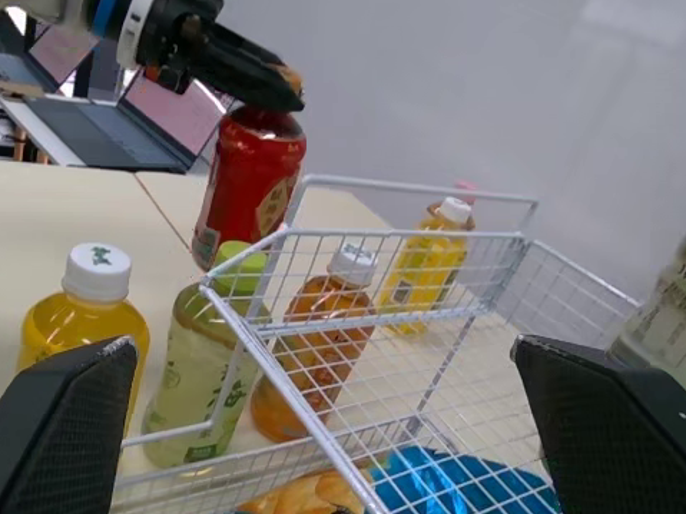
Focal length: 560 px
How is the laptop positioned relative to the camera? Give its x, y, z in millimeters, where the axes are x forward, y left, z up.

(1206, 333, 380)

